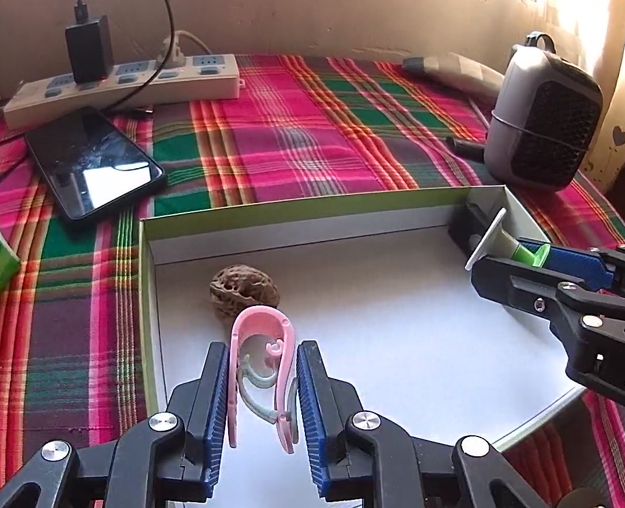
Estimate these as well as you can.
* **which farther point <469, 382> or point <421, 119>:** point <421, 119>
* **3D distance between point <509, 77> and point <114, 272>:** 328 millimeters
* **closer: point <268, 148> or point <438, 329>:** point <438, 329>
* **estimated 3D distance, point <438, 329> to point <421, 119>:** 265 millimeters
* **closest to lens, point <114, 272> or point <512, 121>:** point <114, 272>
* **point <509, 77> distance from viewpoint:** 245 millimeters
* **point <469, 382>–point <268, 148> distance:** 217 millimeters
